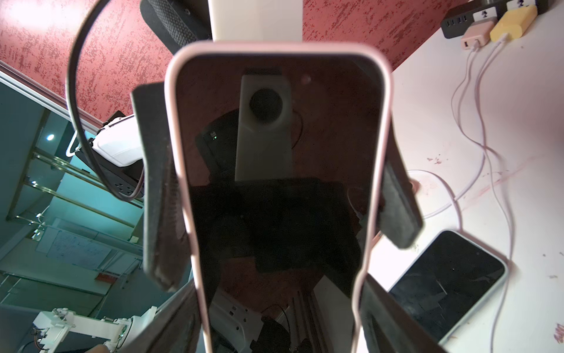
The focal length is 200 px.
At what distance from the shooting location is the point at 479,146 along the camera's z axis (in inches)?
12.56

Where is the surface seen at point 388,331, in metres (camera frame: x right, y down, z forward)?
(0.034, 0.046, 0.062)

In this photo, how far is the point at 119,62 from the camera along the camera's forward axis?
1.816ft

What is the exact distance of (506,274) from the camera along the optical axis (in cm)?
22.8

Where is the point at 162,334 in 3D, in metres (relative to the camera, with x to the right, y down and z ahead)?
(-0.033, 0.043, 0.056)

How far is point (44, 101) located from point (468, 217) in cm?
103.4

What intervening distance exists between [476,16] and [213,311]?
26.06 inches

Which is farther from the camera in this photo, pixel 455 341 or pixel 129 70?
pixel 129 70

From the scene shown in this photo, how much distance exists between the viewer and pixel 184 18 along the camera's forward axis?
0.171 metres

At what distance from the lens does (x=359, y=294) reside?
0.266ft

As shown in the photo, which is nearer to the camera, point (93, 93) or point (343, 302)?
point (343, 302)

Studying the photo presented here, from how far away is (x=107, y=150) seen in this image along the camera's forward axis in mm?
315

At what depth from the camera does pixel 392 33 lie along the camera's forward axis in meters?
0.578

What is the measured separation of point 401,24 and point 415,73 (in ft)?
0.573

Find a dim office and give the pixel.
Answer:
[77,244]

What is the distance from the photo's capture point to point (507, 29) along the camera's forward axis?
0.363 m

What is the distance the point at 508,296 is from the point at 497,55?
1.316 ft

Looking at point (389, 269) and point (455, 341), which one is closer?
point (455, 341)
